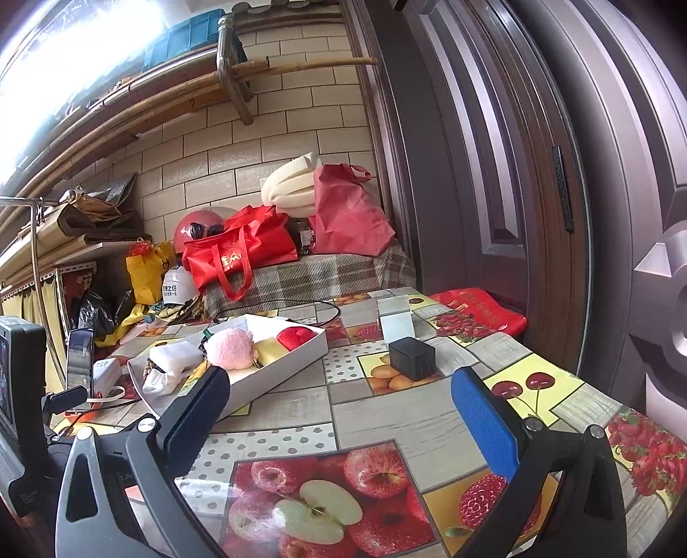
**Tell me how far into the scene pixel (x=223, y=384) sits, measured from the camera. Give it in centimeters.**
About 10.0 centimeters

**Okay, pixel (x=395, y=399) versus pixel (x=400, y=317): which one's closer to the camera?**
Pixel (x=395, y=399)

**What's the depth to pixel (x=522, y=401) (centimeters)?**
About 22.0 centimeters

